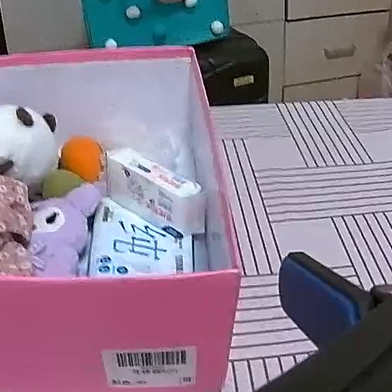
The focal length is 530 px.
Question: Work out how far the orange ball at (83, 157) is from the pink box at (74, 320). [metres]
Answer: Close to 0.234 m.

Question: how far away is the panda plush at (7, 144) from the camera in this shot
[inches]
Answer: Its depth is about 14.8 in.

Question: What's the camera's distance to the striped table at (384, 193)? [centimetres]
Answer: Its depth is about 47.0 cm.

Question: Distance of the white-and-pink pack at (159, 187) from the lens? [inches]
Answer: I'd say 15.3 in.

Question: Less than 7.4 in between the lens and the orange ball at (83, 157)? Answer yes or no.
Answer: no

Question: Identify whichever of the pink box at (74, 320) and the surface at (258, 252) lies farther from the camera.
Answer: The surface at (258, 252), by depth.

